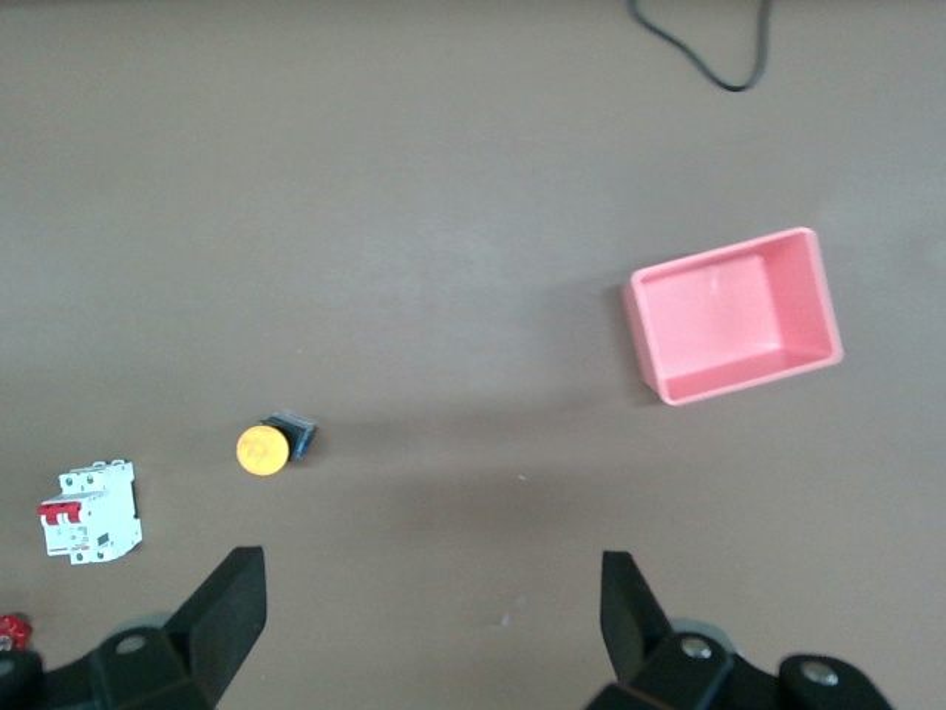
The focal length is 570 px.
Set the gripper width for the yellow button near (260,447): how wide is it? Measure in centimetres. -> Approximately 4.0 cm.
